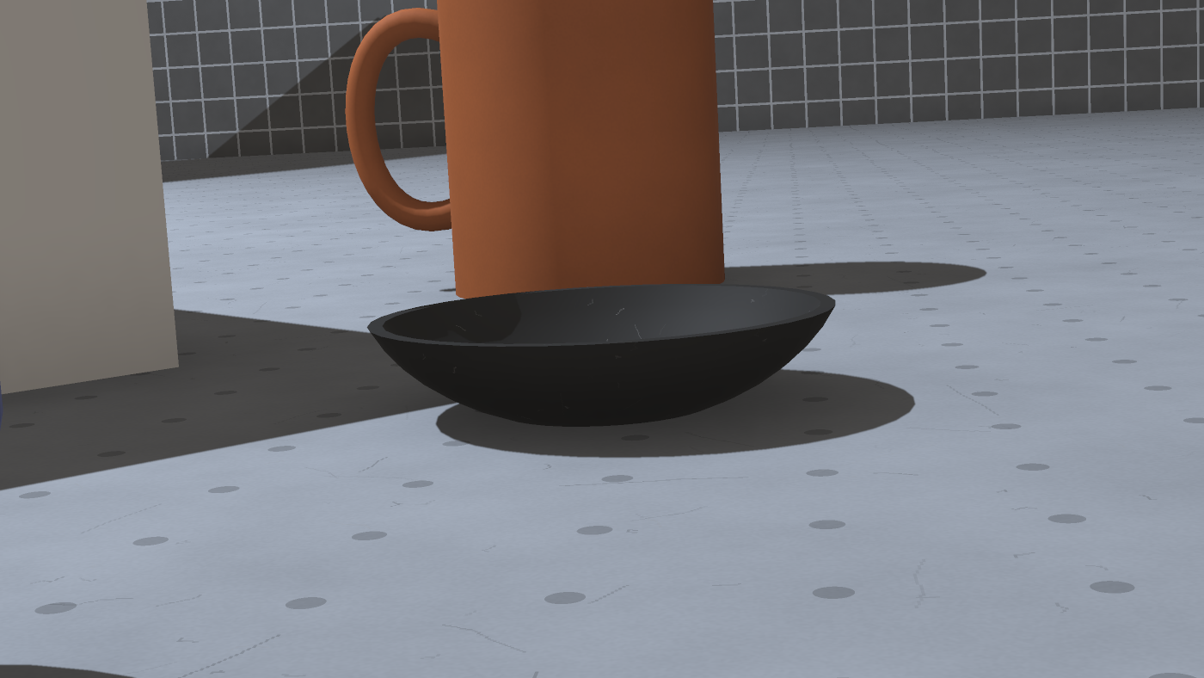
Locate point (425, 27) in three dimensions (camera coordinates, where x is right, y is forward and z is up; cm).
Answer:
(-5.9, 56.1, 10.3)

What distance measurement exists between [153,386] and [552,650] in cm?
23.3

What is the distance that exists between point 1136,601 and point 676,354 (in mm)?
115

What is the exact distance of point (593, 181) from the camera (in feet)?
1.70

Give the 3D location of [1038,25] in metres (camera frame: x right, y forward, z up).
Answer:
(0.733, 2.842, 0.526)

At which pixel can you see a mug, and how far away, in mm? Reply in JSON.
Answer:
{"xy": [562, 141], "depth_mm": 517}

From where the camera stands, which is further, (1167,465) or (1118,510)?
(1167,465)

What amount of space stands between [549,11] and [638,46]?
1.14 inches

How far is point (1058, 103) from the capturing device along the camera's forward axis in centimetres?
285.7

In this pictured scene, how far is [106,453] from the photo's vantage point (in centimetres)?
32.0

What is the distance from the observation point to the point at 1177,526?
8.97 inches

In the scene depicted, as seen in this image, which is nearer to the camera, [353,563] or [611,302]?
[353,563]

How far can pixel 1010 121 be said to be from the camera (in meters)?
2.55

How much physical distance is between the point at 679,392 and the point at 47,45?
19.0 cm

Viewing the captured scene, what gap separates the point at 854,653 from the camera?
184 millimetres

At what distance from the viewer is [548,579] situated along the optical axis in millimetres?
219

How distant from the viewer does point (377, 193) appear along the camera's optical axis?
57.3cm
